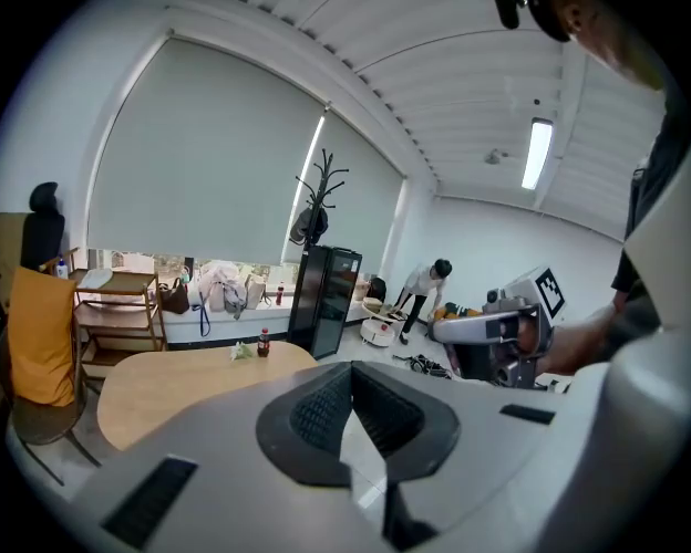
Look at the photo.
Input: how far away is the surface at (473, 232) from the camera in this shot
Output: 262 centimeters
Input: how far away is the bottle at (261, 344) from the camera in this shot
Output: 75 centimeters
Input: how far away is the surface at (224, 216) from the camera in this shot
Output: 114 centimeters
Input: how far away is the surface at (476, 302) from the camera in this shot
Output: 254 centimeters
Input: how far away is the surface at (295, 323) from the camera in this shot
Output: 131 centimeters
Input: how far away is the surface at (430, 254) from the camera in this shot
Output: 314 centimeters
